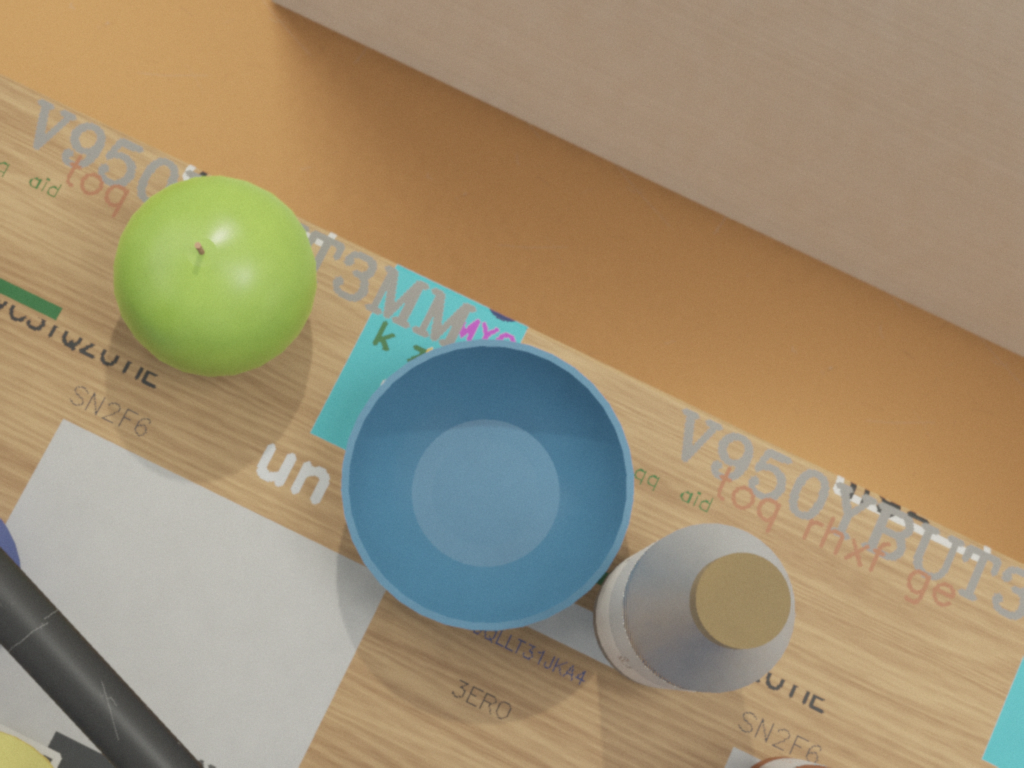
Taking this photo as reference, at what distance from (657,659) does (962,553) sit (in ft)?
0.692

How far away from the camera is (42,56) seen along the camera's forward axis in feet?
4.602

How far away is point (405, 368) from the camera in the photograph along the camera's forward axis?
63.4 centimetres

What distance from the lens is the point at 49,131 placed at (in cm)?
69.0

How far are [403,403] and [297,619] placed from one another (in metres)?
0.103

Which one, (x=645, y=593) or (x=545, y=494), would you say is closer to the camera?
(x=645, y=593)

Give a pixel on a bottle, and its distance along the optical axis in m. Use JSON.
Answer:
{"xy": [696, 611], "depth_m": 0.478}

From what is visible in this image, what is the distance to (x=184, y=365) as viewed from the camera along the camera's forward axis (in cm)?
62.6

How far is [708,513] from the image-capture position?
67.1 centimetres

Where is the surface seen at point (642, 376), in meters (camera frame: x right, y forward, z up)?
(0.117, 1.372, 0.007)

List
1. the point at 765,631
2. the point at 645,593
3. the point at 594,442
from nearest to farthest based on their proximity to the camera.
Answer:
the point at 765,631 < the point at 645,593 < the point at 594,442

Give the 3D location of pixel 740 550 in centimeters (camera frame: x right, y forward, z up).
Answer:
(7.7, 51.4, -5.6)

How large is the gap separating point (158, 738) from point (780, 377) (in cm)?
93.7

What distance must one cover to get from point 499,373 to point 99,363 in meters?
0.177

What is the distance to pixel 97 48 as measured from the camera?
4.614 feet

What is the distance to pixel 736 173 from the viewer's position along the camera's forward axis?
129.8 centimetres

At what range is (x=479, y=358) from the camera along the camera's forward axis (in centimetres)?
64.8

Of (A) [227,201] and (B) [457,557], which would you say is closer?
(A) [227,201]
